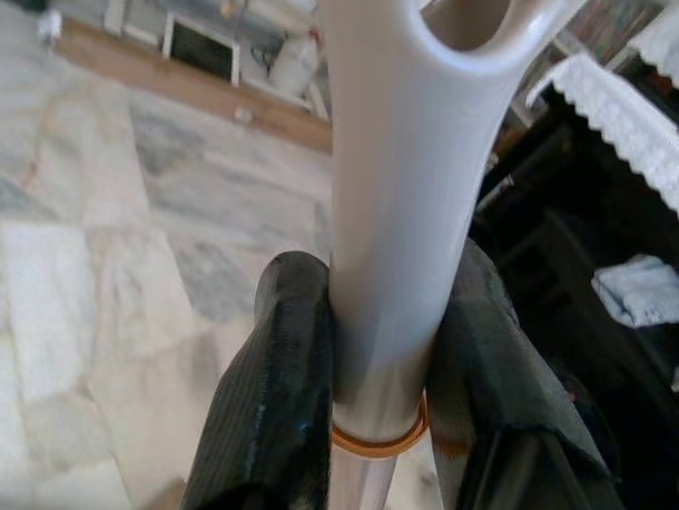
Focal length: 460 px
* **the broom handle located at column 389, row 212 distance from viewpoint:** 0.062m
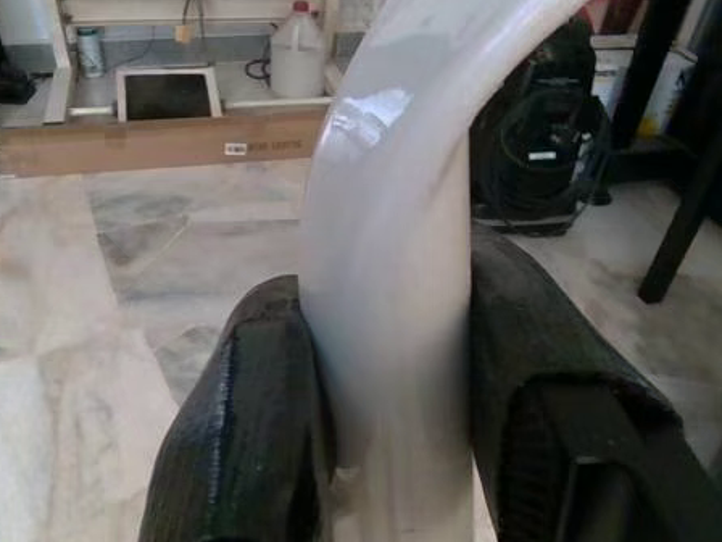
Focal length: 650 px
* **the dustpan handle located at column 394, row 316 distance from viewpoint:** 0.068m
